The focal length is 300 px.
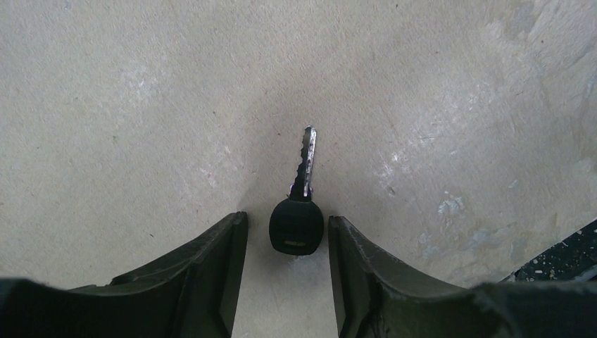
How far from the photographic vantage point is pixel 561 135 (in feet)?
0.456

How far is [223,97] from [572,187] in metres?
0.172

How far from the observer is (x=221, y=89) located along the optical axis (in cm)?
13.7

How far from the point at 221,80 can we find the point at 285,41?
0.109 ft

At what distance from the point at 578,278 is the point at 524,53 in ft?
0.396

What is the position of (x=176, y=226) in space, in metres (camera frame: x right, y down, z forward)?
(-0.065, 0.028, 0.154)

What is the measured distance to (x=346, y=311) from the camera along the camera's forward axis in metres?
0.098

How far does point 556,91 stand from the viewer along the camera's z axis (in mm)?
134

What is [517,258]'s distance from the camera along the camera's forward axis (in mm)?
155

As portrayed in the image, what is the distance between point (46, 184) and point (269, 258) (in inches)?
4.66

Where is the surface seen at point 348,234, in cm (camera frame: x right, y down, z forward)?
(1.6, 2.3, 11.1)

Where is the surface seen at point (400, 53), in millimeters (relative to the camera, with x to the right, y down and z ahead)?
(43, -52, 132)

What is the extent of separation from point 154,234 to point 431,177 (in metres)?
0.142

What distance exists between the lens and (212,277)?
0.304ft

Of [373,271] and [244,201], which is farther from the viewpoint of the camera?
[244,201]

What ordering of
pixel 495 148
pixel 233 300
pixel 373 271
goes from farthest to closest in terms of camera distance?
1. pixel 495 148
2. pixel 233 300
3. pixel 373 271

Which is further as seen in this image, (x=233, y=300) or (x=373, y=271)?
(x=233, y=300)

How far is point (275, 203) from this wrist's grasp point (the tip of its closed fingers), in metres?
0.010

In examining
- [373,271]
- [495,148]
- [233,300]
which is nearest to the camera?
[373,271]

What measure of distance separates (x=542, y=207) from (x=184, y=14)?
19.1cm

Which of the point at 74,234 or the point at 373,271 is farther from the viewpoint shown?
the point at 74,234

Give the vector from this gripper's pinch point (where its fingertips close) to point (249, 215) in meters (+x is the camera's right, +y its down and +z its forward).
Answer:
(-0.019, -0.002, 0.004)

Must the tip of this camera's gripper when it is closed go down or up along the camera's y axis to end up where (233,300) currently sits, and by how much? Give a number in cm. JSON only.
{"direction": "down", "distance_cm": 2.7}

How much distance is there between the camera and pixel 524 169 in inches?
5.64

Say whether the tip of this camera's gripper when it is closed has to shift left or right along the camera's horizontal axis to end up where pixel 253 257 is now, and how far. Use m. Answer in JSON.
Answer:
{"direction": "left", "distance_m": 0.018}

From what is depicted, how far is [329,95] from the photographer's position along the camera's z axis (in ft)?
0.448

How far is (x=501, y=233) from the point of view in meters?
0.152
